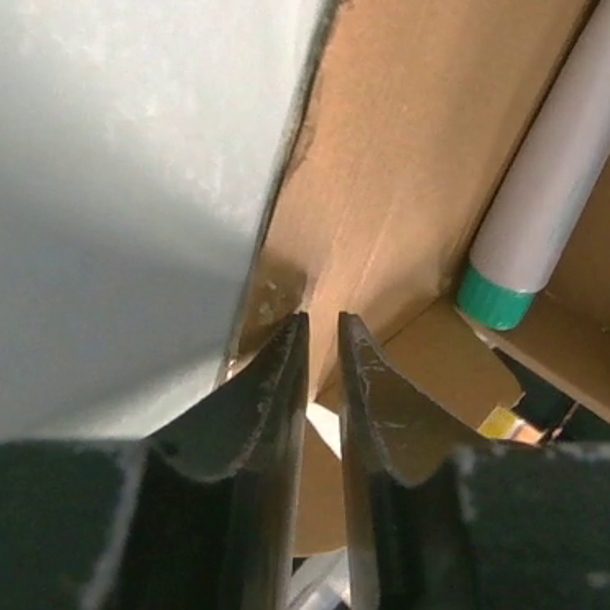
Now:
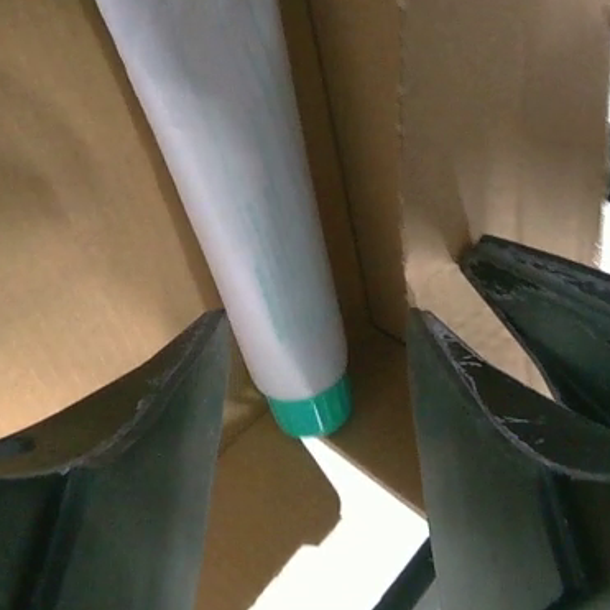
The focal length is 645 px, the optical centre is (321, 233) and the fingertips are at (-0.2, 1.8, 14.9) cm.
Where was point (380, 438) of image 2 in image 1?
[556, 348]
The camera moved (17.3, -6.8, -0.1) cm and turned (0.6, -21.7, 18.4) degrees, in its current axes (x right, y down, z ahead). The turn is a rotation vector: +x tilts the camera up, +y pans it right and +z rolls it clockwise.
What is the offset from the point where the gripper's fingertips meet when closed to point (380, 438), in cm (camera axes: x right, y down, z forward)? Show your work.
In image 1: (556, 348)
Lens distortion: small
Corrected for the turn = (556, 348) rotated by (-0.6, 21.7, -18.4) degrees = (929, 239)
Parallax in x = 929 - 380 = 549 px
Pixels from centre = 929 - 321 = 608 px
Depth = (focal length * move right - pixels from centre * move ahead) / parallax = (645 * 17.3 - 608 * (-0.1)) / 549 = (11158.5 - (-60.8)) / 549 = 11219.3 / 549 = 20.4 cm
Right of the camera = (x - centre x) * depth / focal length = (380 - 321) * 20.4 / 645 = 1.9 cm
Down from the camera = (y - centre y) * depth / focal length = (438 - 233) * 20.4 / 645 = 6.5 cm
From the fingertips = (right, down, depth) - fingertips = (1.9, 6.5, 20.4) - (-0.2, 1.8, 14.9) = (2.1, 4.7, 5.5) cm
Between the fingers? no
